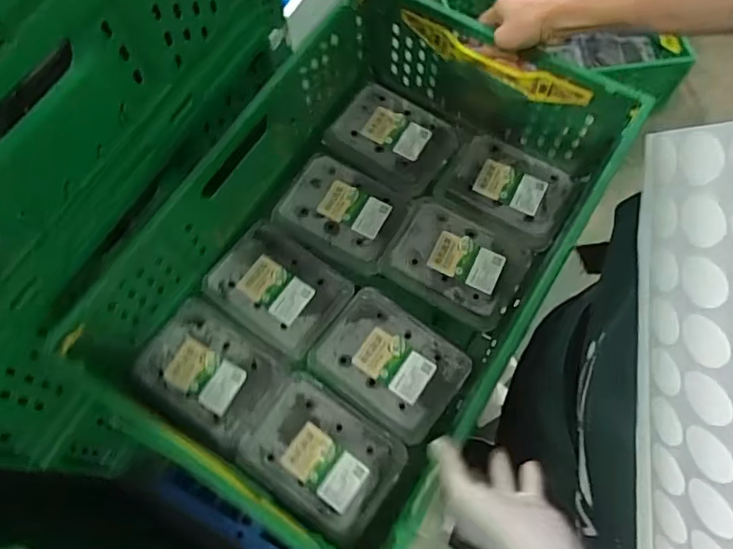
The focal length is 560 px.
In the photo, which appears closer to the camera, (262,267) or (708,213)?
(708,213)

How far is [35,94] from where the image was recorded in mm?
470

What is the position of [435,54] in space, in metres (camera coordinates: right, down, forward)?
(0.093, -0.302, 0.749)

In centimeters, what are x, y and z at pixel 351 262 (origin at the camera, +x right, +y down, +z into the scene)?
(-2.1, -1.7, 75.3)

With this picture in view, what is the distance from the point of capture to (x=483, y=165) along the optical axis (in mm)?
764

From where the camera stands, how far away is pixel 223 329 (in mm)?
703

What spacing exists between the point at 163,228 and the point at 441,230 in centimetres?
35.0

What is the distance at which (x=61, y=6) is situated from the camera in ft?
1.45

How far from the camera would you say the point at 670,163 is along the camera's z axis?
0.21 meters

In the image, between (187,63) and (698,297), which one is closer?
(698,297)

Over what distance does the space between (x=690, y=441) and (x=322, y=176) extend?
2.029 feet

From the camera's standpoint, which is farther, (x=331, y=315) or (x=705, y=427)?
(x=331, y=315)

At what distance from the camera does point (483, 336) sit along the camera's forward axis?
0.74 m

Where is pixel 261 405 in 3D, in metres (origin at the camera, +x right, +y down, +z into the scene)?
(-0.128, 0.159, 0.682)

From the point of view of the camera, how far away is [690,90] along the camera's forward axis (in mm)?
1484

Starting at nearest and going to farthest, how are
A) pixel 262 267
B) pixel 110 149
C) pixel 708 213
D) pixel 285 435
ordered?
pixel 708 213, pixel 110 149, pixel 285 435, pixel 262 267

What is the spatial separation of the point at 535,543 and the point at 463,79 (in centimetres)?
59.7

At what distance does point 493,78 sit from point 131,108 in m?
0.45

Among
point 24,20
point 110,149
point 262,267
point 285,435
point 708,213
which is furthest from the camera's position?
point 262,267

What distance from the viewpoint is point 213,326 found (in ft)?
2.30

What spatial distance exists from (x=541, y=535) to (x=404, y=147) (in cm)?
53.0

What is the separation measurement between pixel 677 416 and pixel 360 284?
55.5 cm

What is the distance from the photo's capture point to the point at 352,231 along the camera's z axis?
739 millimetres
